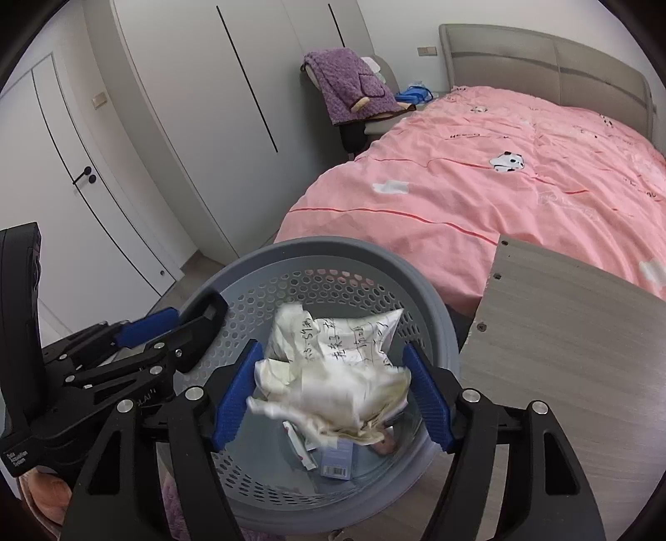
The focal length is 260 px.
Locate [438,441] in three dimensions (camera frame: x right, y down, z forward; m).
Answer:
(0.035, 0.054, 0.067)

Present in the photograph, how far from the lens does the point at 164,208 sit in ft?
4.313

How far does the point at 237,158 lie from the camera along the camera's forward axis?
108.9 cm

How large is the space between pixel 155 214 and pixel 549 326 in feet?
5.794

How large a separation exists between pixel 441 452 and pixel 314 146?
5.381 ft

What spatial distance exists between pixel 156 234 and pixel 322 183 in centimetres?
130.1

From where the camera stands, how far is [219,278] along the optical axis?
258 millimetres

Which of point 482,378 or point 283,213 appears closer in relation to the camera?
point 482,378

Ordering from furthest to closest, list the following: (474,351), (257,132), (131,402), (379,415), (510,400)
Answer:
(257,132)
(474,351)
(510,400)
(379,415)
(131,402)

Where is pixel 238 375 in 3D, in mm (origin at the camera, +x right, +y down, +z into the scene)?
(-37, 37, 89)

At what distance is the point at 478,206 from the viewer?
1.211 feet

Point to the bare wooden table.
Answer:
(562, 333)

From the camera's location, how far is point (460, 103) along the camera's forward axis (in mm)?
985

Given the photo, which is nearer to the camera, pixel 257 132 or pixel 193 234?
pixel 257 132

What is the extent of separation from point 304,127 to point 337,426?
62.43 inches

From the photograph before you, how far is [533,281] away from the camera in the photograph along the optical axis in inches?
7.03

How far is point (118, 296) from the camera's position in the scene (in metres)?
1.177

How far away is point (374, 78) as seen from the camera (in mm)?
1112

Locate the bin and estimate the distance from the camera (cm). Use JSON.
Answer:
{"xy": [333, 250], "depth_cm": 25.4}

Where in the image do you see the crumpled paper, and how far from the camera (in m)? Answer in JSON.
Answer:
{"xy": [333, 366], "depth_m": 0.112}
